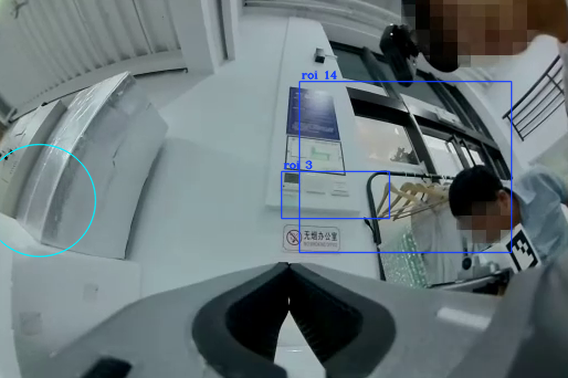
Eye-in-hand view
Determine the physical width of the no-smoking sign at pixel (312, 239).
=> About 11.7 centimeters
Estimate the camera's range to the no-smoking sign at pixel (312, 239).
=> About 68.5 centimeters
